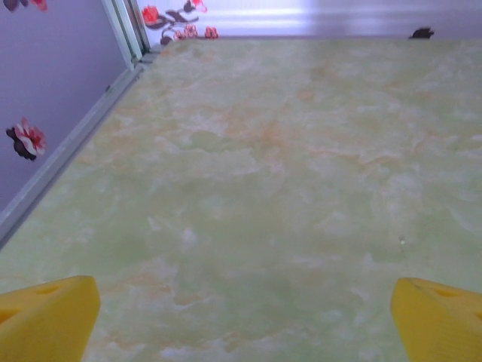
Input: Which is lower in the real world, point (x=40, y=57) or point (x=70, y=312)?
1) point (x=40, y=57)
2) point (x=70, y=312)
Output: 1)
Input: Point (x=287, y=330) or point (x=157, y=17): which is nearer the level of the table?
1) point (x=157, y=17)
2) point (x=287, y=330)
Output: 2)
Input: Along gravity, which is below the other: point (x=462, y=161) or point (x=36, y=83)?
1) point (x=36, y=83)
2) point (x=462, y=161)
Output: 2)
